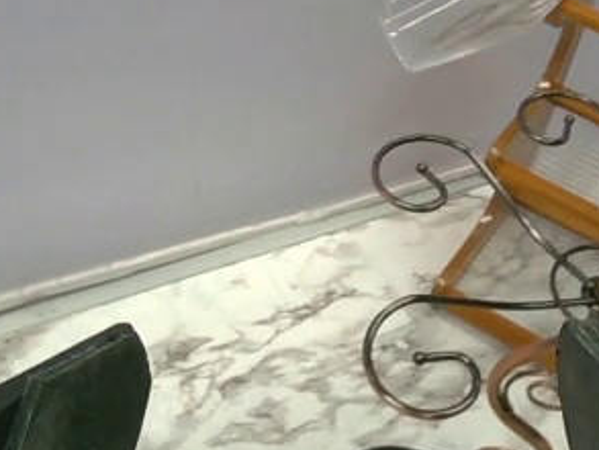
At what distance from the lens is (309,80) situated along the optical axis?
0.710 meters

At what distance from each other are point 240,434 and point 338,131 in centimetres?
29.6

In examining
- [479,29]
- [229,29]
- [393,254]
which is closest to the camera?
[479,29]

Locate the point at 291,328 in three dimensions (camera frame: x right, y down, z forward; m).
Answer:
(-0.006, 0.093, 0.727)

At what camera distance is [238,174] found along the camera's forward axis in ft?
2.477

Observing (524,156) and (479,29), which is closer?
(479,29)

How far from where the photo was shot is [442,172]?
87.5 centimetres

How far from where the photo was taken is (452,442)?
656 mm

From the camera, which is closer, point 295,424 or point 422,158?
point 295,424

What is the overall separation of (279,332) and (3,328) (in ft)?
0.770

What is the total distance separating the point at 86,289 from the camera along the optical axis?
74.7 cm

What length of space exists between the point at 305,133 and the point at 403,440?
292 mm

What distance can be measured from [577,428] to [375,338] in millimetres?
594

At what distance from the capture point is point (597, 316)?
361mm

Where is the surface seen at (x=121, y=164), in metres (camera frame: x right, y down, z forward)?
(-0.147, -0.050, 0.690)

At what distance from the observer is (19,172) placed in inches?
25.69

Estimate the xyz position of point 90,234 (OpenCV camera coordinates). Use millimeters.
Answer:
(-182, 8, 731)

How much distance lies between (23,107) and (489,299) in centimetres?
43.9

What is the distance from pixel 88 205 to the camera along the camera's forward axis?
706 millimetres

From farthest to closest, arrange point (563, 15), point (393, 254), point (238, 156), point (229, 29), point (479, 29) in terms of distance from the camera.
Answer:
1. point (393, 254)
2. point (238, 156)
3. point (229, 29)
4. point (563, 15)
5. point (479, 29)

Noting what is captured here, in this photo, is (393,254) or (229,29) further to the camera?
(393,254)

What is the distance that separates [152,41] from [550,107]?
14.19 inches

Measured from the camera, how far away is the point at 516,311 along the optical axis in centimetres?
74.7
